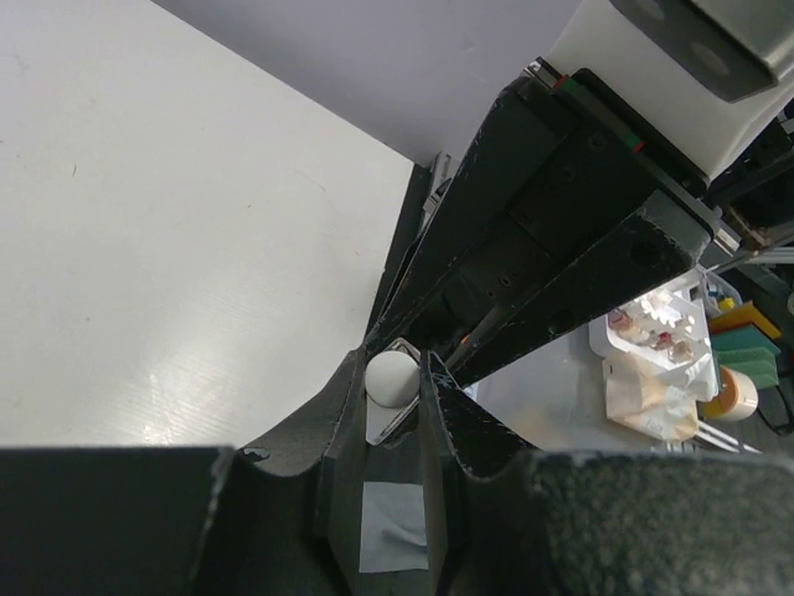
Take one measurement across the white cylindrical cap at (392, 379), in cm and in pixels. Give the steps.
Real size ≈ 1.5 cm
Opposite edges: (392, 352), (392, 407)
Size in pixels = 407 - 352 = 55 px
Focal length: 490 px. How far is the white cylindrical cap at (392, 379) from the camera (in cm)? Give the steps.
Distance = focal length × real size / size in pixels = 490 × 1.5 / 55 = 13.4 cm
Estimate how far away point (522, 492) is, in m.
0.033
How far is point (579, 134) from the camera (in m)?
0.140
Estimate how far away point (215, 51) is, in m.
0.631
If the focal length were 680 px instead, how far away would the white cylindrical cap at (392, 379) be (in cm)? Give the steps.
Distance = focal length × real size / size in pixels = 680 × 1.5 / 55 = 18.5 cm
